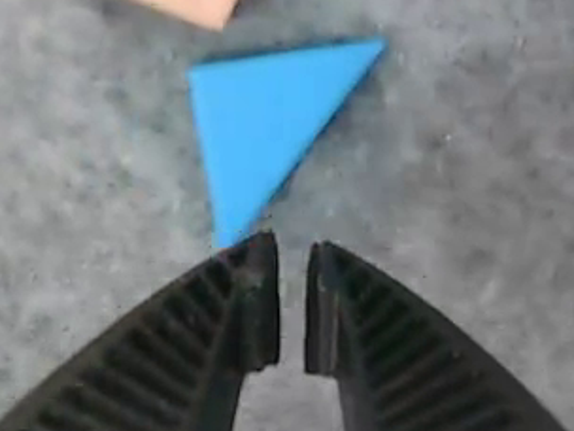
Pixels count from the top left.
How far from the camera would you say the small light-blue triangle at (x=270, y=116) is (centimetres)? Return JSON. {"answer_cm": 15.3}
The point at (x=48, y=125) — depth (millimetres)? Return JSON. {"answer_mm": 157}
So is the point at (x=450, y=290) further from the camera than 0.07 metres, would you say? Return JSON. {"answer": true}
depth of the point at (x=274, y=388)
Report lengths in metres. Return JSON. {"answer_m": 0.180}
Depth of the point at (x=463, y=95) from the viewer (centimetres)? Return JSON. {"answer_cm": 15.8}
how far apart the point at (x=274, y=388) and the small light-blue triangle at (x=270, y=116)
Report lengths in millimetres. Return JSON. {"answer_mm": 59}
